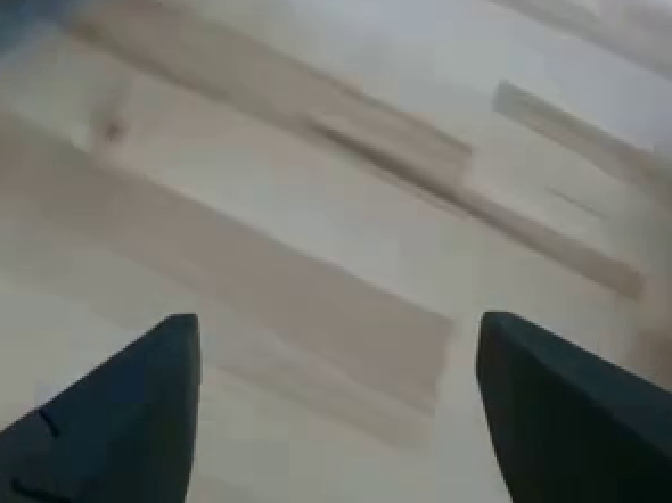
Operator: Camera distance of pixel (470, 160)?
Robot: About 25.3 centimeters.
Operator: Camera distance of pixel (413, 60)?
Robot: About 25.6 centimeters.
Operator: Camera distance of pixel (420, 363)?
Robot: About 23.2 centimeters.
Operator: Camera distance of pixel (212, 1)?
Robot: About 24.1 centimeters.
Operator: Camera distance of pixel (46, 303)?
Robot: About 20.7 centimeters.
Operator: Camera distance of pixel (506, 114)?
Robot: About 26.0 centimeters.
